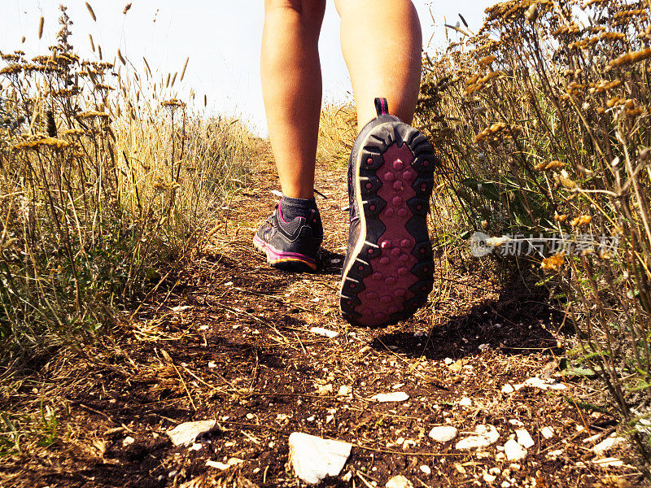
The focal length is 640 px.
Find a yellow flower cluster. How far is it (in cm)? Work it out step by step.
Pixel: (42, 142)
Opposite edges: (14, 145), (69, 142)
Span in pixels = √((69 − 14)² + (145 − 142)²) = 55 px
Actual span ≈ 6.9 cm
Distance = focal length × actual span / span in pixels = 640 × 6.9 / 55 = 80.3 cm
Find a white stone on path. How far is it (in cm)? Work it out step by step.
Pixel: (190, 431)
Opposite edges: (171, 438), (216, 422)
Span in pixels = √((216 − 171)² + (438 − 422)²) = 48 px
Actual span ≈ 5.6 cm
Distance = focal length × actual span / span in pixels = 640 × 5.6 / 48 = 74.7 cm
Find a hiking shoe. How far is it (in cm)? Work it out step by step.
Pixel: (388, 222)
Opposite edges: (382, 324), (385, 100)
Span in pixels = √((385 − 382)² + (324 − 100)²) = 224 px
Actual span ≈ 29.1 cm
Distance = focal length × actual span / span in pixels = 640 × 29.1 / 224 = 83.1 cm
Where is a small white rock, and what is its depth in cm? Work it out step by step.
Pixel: (316, 456)
Opposite edges: (290, 453), (347, 459)
Span in pixels = √((347 − 290)² + (459 − 453)²) = 57 px
Actual span ≈ 6.3 cm
Distance = focal length × actual span / span in pixels = 640 × 6.3 / 57 = 70.7 cm
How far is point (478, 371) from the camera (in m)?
0.86
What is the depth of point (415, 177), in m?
0.83
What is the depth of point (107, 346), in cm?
87.9
